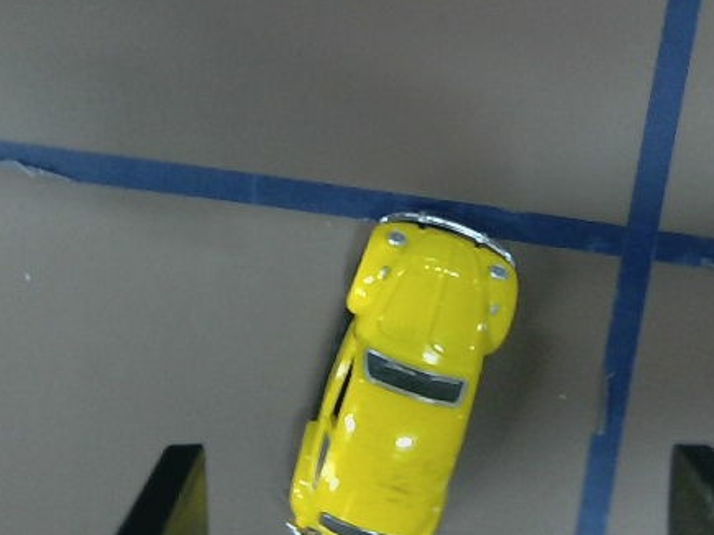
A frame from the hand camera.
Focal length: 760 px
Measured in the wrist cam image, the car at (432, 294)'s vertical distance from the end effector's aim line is 24 millimetres up.
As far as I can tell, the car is 205 millimetres from the camera.
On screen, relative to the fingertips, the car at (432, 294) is higher.
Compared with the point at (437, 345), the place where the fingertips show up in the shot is lower.
